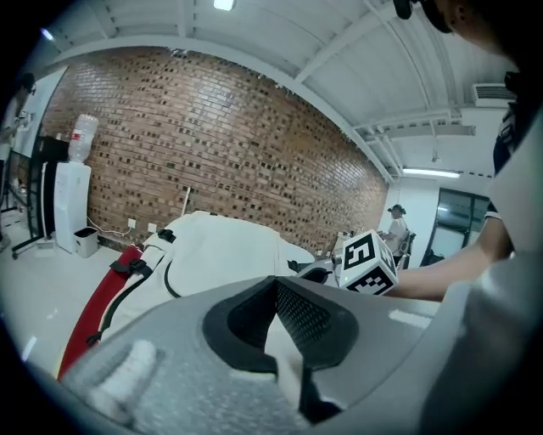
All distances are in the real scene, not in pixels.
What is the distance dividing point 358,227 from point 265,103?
8.839 ft

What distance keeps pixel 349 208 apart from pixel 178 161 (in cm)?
255.1

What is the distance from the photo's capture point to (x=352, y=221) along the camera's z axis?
2234 mm

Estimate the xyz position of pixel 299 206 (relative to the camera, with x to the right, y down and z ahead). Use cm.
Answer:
(34.8, -9.0, 165.8)

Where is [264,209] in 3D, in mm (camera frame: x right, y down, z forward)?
(-106, -49, 1467)

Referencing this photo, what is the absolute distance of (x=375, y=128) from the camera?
157.2cm

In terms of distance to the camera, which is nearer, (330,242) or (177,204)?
(177,204)

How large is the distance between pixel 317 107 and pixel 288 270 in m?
2.077

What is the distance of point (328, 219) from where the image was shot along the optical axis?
6.353 feet

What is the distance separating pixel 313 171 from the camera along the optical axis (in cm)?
162.7

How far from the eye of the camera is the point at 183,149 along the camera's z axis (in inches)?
39.33

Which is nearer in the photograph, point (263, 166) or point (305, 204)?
point (263, 166)

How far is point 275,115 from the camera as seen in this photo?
126.1 cm

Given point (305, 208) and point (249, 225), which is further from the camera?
point (305, 208)

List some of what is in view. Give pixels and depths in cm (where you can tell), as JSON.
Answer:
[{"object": "bag", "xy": [221, 247], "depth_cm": 28.8}, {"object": "cream fabric", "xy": [284, 358]}]

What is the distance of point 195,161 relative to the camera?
3.508ft

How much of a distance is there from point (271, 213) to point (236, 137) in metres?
0.928

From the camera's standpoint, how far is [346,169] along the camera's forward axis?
1.896 m
